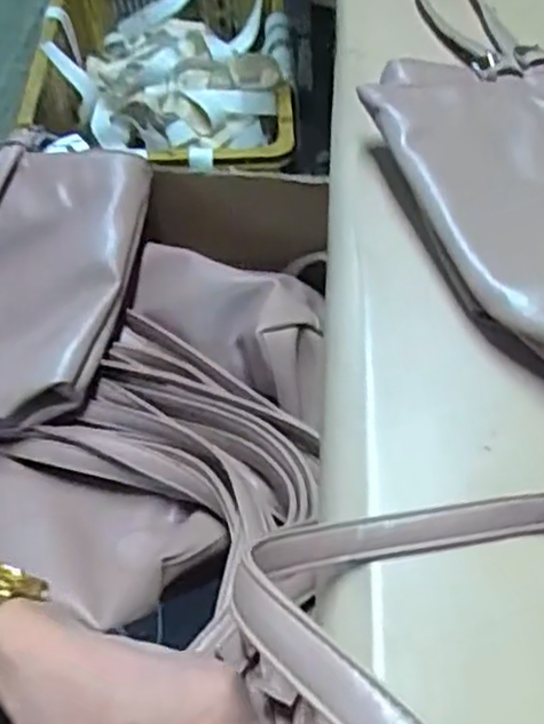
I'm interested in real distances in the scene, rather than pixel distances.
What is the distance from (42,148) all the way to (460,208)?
1.469ft

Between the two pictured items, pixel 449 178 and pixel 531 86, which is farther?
pixel 531 86

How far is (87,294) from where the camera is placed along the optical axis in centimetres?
67.4

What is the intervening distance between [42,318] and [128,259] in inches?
3.54

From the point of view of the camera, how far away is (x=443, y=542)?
14.19 inches

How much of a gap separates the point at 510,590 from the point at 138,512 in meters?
0.339

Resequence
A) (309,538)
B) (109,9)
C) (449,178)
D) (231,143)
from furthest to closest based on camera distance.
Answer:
1. (109,9)
2. (231,143)
3. (449,178)
4. (309,538)

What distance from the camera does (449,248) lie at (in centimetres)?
44.1

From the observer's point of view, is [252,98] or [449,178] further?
[252,98]

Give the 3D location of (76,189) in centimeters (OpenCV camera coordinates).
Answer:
(-18.1, -16.1, 73.8)

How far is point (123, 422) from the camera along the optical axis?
2.157 feet

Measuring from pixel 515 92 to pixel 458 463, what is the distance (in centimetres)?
30.7

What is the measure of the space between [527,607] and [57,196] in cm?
56.5

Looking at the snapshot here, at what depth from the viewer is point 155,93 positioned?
1479mm

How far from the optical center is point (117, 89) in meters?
1.581

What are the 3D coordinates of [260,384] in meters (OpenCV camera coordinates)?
(-0.009, 0.019, 0.626)

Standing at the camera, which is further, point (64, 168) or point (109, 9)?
point (109, 9)

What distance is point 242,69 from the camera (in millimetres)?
1467

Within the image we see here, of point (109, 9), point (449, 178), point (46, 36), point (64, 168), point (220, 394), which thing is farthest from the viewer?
point (109, 9)

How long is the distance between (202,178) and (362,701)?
1.909ft

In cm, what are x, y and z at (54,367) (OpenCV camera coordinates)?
(-17.3, 0.5, 63.2)

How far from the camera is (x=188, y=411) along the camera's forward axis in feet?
2.111

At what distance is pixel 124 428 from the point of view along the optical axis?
653 mm
